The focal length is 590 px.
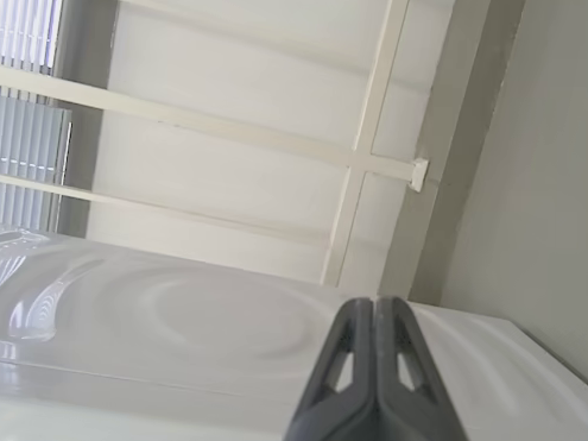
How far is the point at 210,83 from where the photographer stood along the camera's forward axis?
119.2 centimetres

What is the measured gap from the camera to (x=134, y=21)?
116.7cm

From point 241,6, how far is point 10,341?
2.780ft

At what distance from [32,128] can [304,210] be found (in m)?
0.56

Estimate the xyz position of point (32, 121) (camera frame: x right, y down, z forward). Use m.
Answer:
(-0.511, -0.193, 1.211)

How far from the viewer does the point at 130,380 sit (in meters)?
0.47

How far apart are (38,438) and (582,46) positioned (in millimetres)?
834

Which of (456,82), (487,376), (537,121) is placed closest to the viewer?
(487,376)

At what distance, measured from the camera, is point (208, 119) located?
1.15 meters

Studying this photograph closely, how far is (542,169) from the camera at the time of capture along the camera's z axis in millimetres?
894

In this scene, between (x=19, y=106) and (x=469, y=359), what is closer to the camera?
(x=469, y=359)

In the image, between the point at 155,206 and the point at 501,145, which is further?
the point at 155,206

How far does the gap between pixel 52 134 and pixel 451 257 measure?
0.83 metres

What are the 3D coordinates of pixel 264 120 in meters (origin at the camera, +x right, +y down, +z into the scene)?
(-0.060, -0.201, 1.207)

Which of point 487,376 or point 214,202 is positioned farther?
point 214,202

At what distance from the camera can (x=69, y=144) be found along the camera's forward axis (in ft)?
3.99

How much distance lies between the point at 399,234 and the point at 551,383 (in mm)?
658

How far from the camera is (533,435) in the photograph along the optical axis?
1.626 ft

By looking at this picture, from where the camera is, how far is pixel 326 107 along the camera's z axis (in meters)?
1.21

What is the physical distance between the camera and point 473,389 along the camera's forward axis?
1.857 feet

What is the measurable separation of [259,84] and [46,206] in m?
0.49

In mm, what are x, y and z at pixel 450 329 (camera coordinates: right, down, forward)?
(197, 139, 730)

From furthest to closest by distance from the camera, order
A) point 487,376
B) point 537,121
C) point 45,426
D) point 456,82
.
point 456,82, point 537,121, point 487,376, point 45,426
